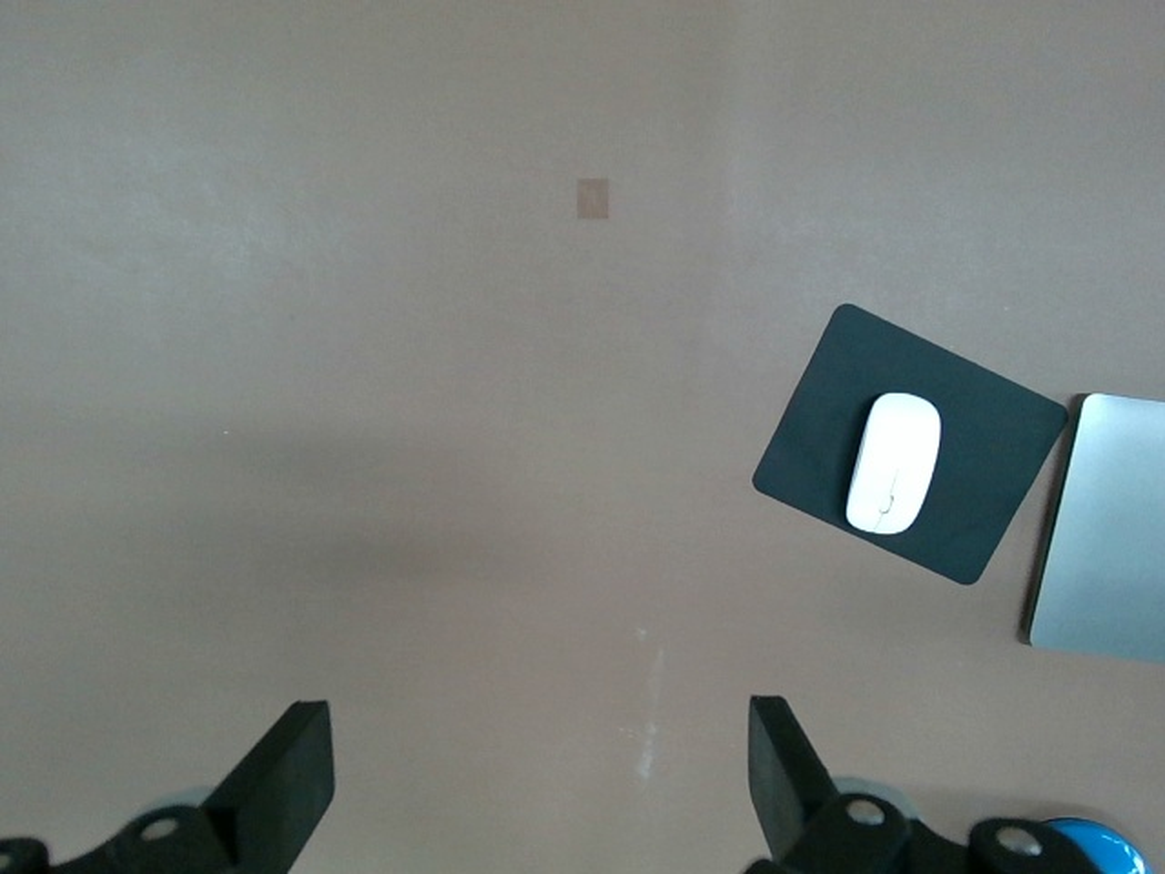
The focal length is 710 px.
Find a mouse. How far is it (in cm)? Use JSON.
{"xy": [903, 426], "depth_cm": 53.4}
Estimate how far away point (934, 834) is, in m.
0.105
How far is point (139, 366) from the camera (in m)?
0.558
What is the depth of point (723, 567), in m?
0.577
